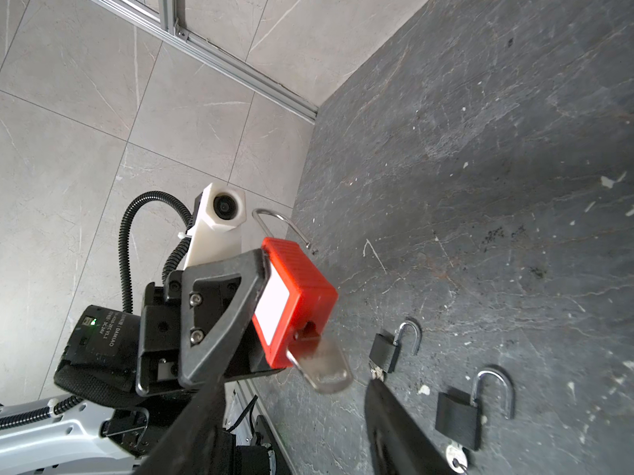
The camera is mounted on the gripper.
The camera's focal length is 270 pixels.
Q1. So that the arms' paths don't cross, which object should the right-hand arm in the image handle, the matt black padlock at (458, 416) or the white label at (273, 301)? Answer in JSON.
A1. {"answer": "the matt black padlock"}

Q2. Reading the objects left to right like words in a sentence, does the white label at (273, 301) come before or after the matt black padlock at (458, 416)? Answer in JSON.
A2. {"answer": "before"}

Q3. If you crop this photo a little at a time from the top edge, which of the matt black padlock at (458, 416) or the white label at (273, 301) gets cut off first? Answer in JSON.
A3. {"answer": "the white label"}

